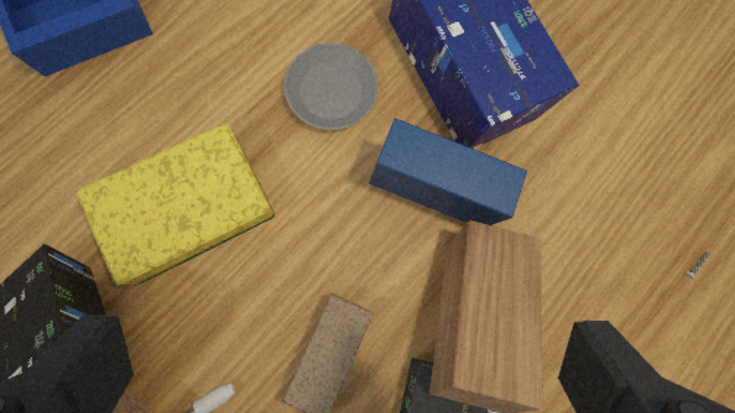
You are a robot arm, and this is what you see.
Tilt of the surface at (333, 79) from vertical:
90°
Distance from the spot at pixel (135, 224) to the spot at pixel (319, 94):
0.14 m
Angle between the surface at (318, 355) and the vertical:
90°
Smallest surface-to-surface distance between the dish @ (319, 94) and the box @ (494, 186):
0.02 m
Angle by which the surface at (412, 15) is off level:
90°
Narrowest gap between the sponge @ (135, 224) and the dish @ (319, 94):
0.04 m
